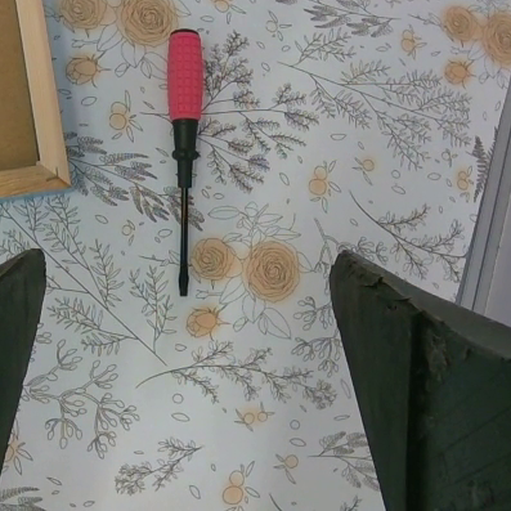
The lateral correction needed for the wood strip seen at (48, 104) is to the left.
Depth-wise, along the approach, the wood strip seen at (48, 104) lies in front of the fingers by 143 mm.
The z-distance from the camera to the red-handled screwdriver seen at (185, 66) is 304 mm.
